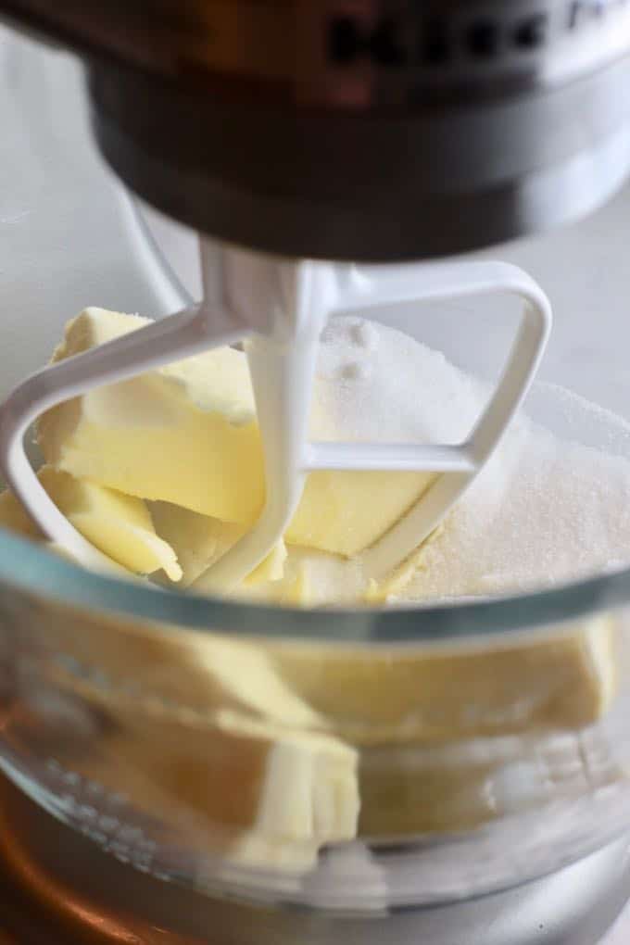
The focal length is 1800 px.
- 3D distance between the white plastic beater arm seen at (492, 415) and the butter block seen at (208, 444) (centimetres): 7.3
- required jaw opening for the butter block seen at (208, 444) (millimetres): 41
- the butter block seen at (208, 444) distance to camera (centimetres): 45.2
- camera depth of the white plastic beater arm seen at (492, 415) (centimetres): 46.1
